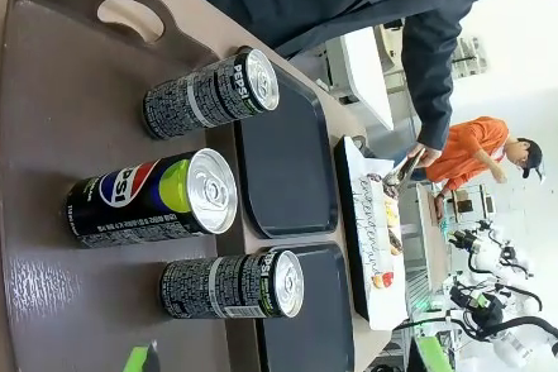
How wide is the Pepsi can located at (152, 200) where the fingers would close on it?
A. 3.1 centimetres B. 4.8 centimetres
B
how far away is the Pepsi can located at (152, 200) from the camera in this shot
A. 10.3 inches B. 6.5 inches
A
